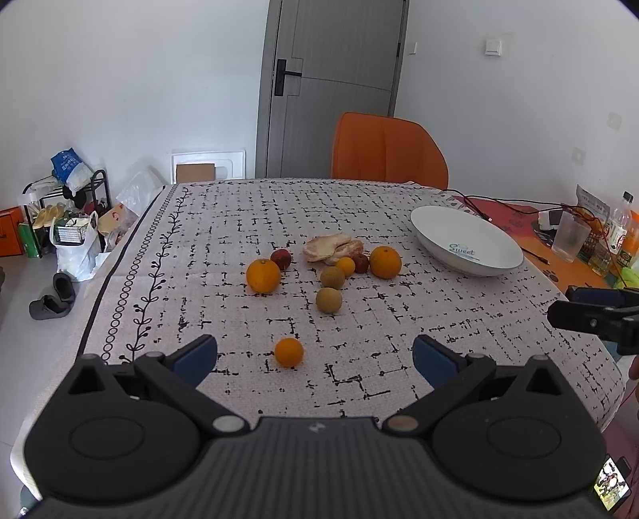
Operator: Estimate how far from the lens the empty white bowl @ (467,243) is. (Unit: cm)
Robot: around 47.9 centimeters
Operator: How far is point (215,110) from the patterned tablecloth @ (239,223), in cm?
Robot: around 146.2 centimeters
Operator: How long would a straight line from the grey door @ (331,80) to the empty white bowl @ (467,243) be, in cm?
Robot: around 157.3 centimeters
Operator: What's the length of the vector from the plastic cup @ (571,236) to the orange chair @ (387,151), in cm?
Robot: around 67.6 centimeters
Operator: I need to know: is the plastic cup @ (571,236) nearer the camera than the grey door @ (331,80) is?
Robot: yep
